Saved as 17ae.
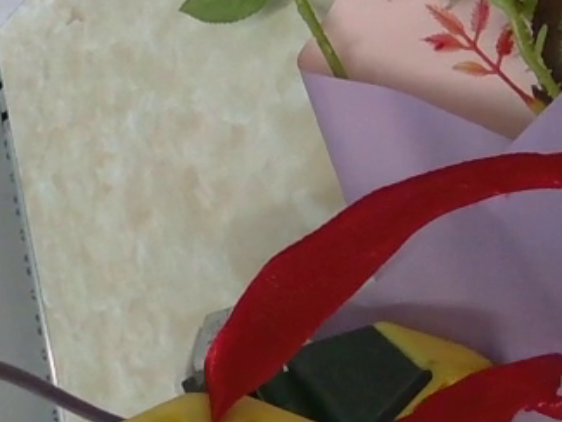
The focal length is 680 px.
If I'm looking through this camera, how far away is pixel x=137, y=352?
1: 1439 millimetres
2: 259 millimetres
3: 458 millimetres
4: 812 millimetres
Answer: 3
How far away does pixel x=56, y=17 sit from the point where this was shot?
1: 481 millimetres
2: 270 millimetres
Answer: 1
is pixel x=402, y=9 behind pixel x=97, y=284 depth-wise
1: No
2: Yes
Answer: 1
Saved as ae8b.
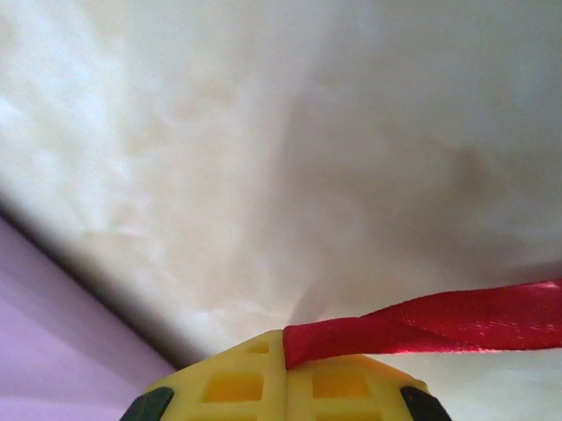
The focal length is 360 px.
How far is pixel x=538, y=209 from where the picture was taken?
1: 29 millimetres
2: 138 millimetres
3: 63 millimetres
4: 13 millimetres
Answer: 3
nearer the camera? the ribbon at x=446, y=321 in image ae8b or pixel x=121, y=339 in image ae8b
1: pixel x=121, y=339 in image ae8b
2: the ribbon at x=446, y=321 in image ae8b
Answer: 2
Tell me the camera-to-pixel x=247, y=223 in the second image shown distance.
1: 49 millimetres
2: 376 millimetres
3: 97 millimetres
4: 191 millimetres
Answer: 3
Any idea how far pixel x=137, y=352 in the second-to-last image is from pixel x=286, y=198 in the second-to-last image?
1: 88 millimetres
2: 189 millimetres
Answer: 2
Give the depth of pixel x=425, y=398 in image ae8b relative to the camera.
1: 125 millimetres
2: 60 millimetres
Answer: 2
